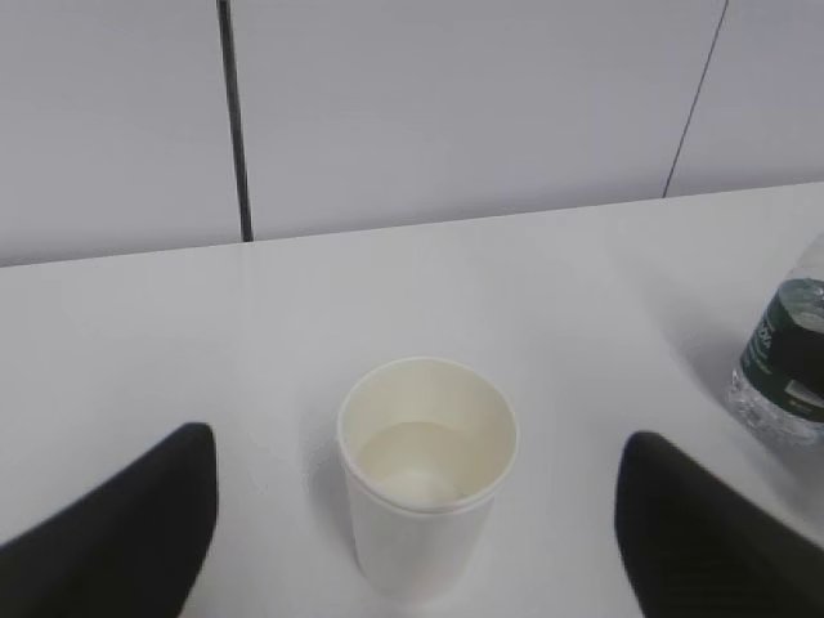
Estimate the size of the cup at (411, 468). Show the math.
Real span ≈ 9.7 cm
Edge pixels: (364, 575), (459, 364)
Span in pixels = sqrt((459 - 364)^2 + (575 - 364)^2) = 231 px
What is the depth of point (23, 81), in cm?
37.5
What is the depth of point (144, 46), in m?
0.380
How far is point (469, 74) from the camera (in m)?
0.444
